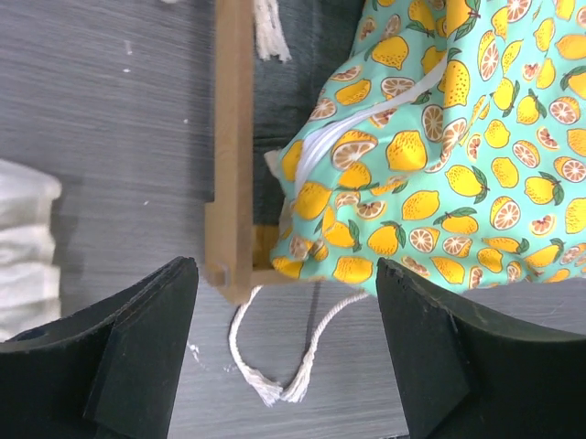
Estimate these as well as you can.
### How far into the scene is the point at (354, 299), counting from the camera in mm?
354

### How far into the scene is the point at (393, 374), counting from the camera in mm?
375

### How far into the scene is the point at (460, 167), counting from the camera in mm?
206

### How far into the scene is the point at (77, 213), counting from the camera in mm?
261

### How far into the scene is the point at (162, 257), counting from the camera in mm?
284

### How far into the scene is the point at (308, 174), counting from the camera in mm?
162

